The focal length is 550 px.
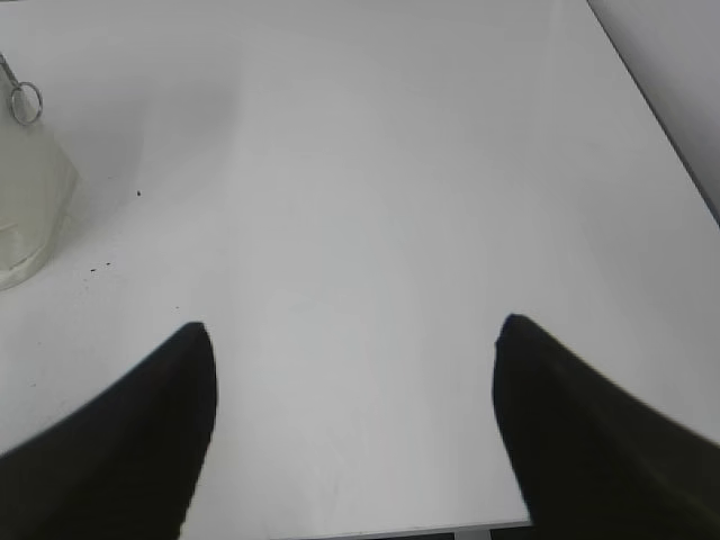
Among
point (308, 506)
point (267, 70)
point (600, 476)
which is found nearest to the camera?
point (600, 476)

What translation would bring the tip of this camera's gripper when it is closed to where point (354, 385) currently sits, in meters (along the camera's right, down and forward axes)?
(-0.003, 0.056, 0.209)

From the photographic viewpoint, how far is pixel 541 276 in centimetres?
37.5

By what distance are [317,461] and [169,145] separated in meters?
0.291

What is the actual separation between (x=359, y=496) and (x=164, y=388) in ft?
0.766

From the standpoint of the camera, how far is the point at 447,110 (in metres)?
0.475

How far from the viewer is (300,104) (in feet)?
1.601

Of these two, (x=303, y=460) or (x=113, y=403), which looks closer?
(x=113, y=403)

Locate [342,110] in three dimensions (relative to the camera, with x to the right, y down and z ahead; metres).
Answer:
(-0.017, -0.121, 0.480)

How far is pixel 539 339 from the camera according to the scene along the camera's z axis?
10.6 centimetres

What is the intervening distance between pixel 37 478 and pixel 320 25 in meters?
0.554

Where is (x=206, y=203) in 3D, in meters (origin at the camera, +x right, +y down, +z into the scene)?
(-0.119, -0.036, 0.423)

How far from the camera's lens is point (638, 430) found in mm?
77

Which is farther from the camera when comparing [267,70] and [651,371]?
[267,70]

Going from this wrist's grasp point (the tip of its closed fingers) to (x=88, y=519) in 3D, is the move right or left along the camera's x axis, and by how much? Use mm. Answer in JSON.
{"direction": "left", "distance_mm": 31}

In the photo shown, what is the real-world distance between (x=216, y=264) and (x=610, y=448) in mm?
342

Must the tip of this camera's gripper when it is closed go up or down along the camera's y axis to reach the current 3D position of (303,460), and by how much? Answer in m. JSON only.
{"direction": "down", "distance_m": 0.092}

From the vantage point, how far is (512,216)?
405 millimetres

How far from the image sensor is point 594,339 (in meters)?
0.348

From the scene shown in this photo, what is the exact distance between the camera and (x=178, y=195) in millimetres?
430

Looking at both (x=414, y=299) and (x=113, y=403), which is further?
(x=414, y=299)

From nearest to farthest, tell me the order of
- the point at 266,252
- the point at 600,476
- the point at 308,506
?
1. the point at 600,476
2. the point at 308,506
3. the point at 266,252

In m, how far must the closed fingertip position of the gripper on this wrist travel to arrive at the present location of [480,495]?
0.209

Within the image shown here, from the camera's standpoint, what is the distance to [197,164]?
0.448 m

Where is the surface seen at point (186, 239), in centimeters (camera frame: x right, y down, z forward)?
(-12.8, -0.8, 40.2)

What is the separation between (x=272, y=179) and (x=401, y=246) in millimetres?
120

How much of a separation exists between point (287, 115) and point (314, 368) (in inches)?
9.40
